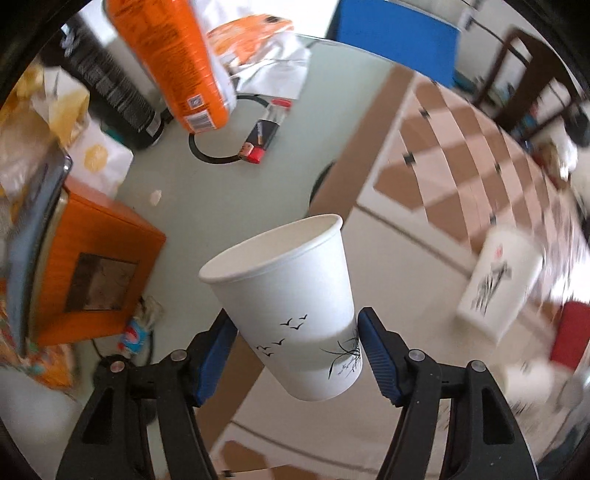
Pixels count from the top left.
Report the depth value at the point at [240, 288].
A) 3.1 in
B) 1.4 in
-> A)
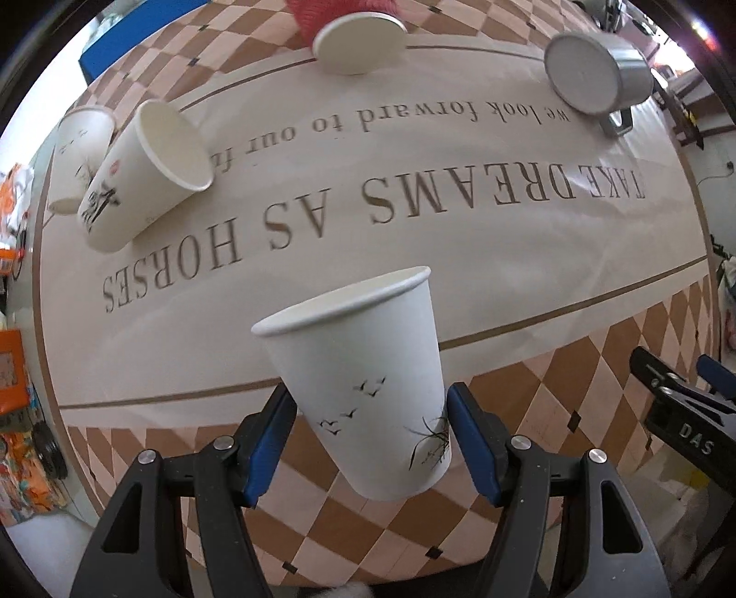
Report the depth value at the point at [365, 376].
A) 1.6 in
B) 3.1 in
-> B)
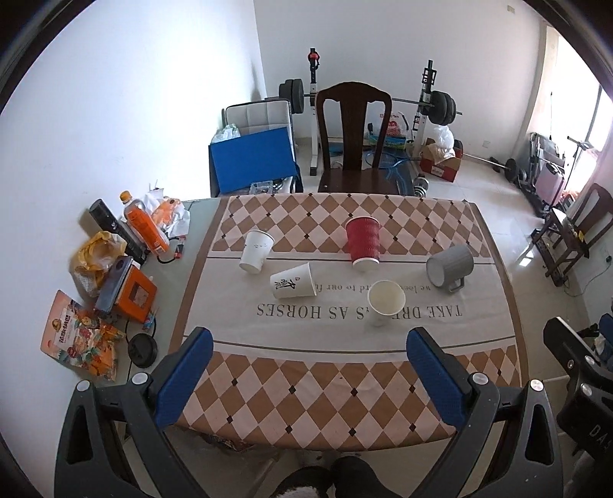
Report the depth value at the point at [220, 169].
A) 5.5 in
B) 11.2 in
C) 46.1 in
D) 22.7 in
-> C)
